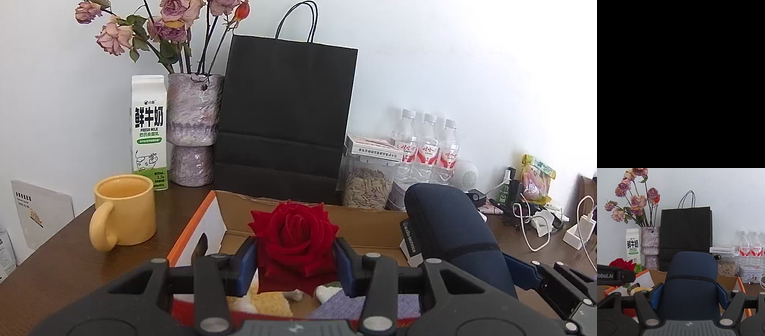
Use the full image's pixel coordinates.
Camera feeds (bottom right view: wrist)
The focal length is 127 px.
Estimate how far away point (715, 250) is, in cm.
49.0
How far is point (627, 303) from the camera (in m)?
0.082
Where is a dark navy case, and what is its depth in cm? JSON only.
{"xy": [691, 280], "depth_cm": 12.1}
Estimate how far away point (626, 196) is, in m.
0.744
